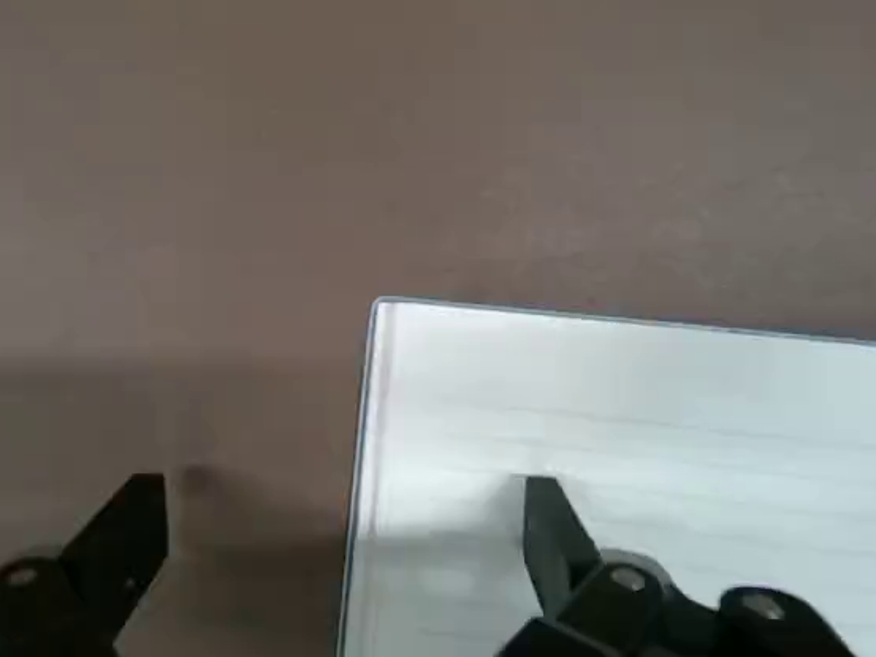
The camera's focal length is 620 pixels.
From the wrist camera, does the page near (632,404) show up left or right of the gripper? -> right
How far away from the viewer does the page near (632,404) sit? -> ~148 mm
